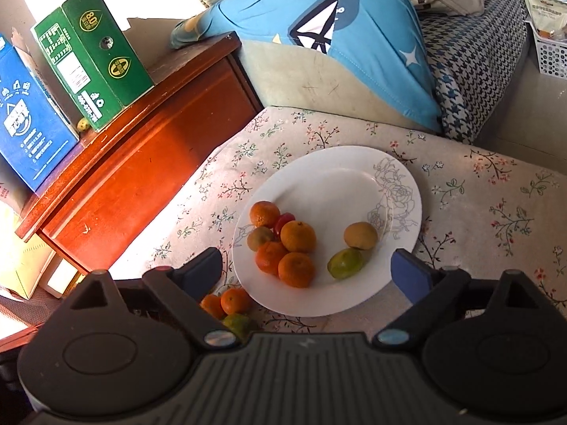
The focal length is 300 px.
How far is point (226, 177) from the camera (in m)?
0.433
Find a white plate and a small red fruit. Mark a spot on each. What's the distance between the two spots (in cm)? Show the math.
White plate: pixel (333, 188), depth ≈ 32.7 cm
Small red fruit: pixel (287, 217), depth ≈ 30.4 cm
Gap across the image ≈ 5.8 cm
Depth gap = 32.7 − 30.4 = 2.3 cm
Total distance = √(gap across the image² + depth gap²) = √(5.8² + 2.3²) = 6.2 cm
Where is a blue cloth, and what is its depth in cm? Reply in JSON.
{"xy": [346, 8], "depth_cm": 27.2}
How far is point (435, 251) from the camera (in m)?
0.233
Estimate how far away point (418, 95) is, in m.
0.312
